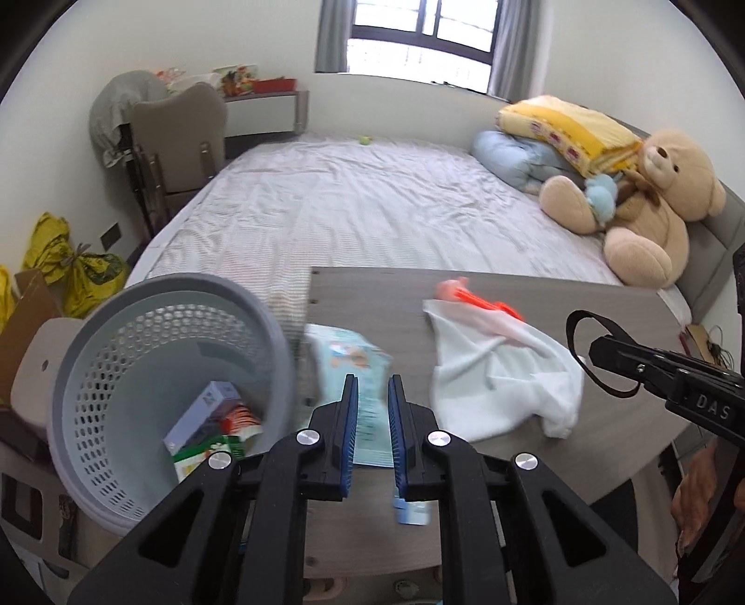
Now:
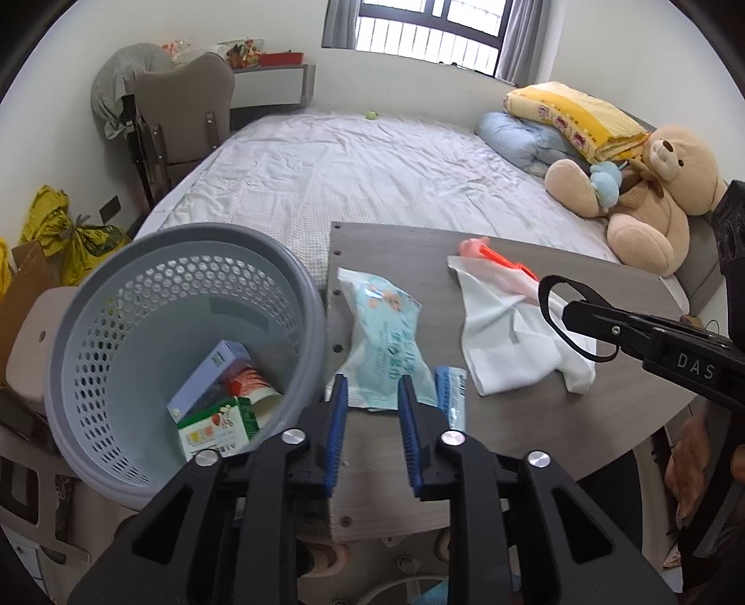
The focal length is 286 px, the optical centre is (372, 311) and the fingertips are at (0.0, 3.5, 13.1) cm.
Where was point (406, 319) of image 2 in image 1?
[371, 375]
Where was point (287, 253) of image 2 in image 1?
[261, 307]
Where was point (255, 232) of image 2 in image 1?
[234, 285]
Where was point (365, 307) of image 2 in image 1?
[327, 366]
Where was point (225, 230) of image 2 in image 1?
[207, 282]
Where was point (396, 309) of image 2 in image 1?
[360, 366]
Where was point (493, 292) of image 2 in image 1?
[468, 338]
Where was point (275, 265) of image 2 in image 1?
[252, 316]
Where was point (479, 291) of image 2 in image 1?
[454, 336]
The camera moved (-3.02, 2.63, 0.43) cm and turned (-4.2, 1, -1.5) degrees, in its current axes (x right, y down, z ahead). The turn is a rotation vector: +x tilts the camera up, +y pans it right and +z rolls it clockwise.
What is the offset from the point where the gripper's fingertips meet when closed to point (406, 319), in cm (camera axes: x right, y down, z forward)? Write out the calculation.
In image 1: (371, 375)
Lens distortion: small
Without the rotation = (371, 375) rotated by (4.2, -1, 1.5) degrees = (365, 353)
Disparity in x = 365 - 406 = -41 px
Pixels from centre = 365 - 372 = -7 px
Depth = (focal length × move right - pixels from centre × move ahead) / disparity = (286 × (-3.02) - (-7) × 0.43) / (-41) = (-863.72 - (-3.01)) / (-41) = -860.71 / (-41) = 21.0 cm
Right of the camera = (x - centre x) × depth / focal length = (406 - 372) × 21.0 / 286 = 2.5 cm
Down from the camera = (y - centre y) × depth / focal length = (319 - 311) × 21.0 / 286 = 0.6 cm
Offset = (right, down, depth) - fingertips = (2.5, 0.6, 21.0) - (0.0, 3.5, 13.1) = (2.5, -2.9, 7.9) cm
Between the fingers? no
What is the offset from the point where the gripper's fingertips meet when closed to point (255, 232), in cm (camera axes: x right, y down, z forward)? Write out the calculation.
In image 1: (234, 285)
Lens distortion: too large to triangulate
Depth ≈ 24.9 cm
Right of the camera ≈ -11.1 cm
Down from the camera ≈ -7.5 cm
Offset = (right, down, depth) - fingertips = (-11.1, -7.5, 24.9) - (0.0, 3.5, 13.1) = (-11.1, -11.0, 11.8) cm
Between the fingers? no
